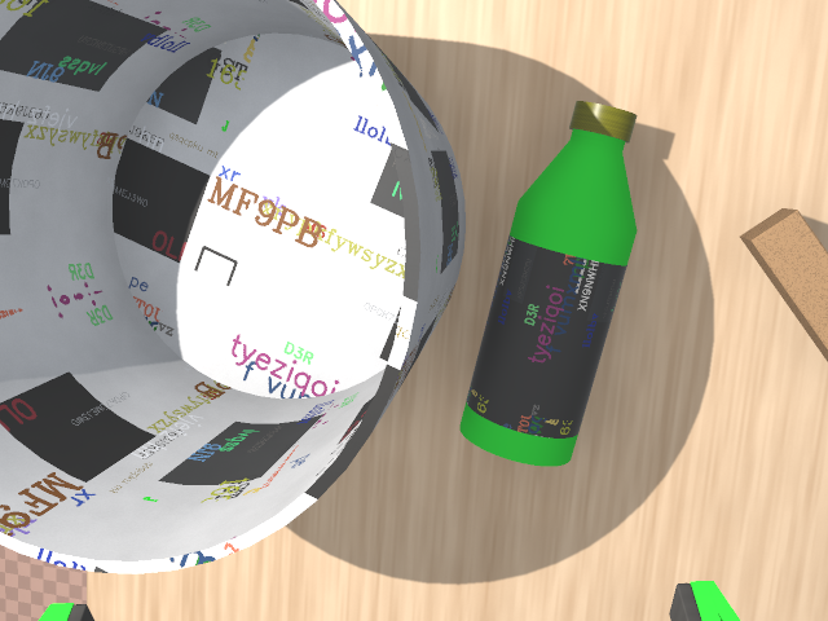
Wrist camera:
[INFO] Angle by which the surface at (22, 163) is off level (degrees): 85
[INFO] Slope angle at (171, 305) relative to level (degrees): 0
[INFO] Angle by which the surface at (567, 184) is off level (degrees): 33
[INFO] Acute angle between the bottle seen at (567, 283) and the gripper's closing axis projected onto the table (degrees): 74
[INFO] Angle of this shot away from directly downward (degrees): 15
